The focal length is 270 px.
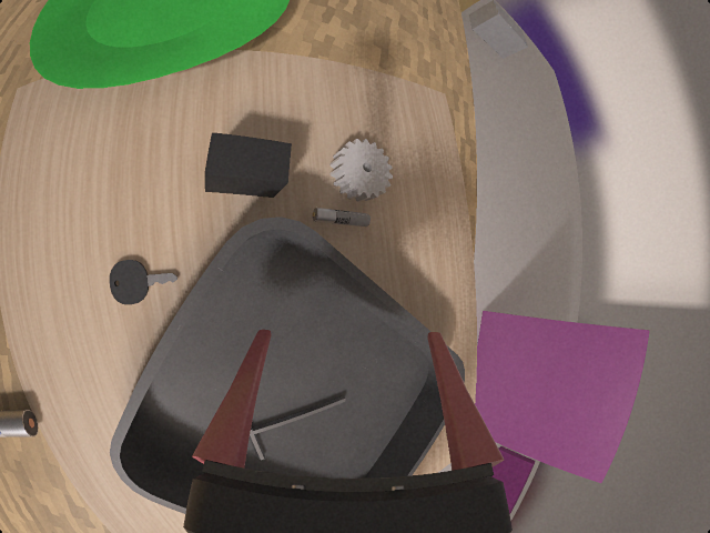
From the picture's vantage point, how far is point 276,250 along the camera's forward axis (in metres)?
0.18

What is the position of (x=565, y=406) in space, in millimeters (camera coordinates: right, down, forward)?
(1127, 752, 1032)

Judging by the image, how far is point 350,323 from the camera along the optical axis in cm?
20.9

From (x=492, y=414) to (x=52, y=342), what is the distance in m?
1.92

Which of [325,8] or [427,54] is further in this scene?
[427,54]

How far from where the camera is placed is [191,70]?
143 mm

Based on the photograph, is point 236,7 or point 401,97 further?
point 401,97

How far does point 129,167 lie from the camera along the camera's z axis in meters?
0.13

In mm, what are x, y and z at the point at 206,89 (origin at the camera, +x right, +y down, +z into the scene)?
(-108, -129, 151)

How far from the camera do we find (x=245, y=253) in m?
0.17

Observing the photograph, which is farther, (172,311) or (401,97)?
(401,97)

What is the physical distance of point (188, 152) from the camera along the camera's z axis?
150 mm

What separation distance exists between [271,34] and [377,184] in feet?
0.55

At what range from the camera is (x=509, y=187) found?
1.88 metres

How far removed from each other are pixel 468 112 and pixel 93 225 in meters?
0.40

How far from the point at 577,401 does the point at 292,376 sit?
157.7 centimetres

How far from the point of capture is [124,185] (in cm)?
12.9
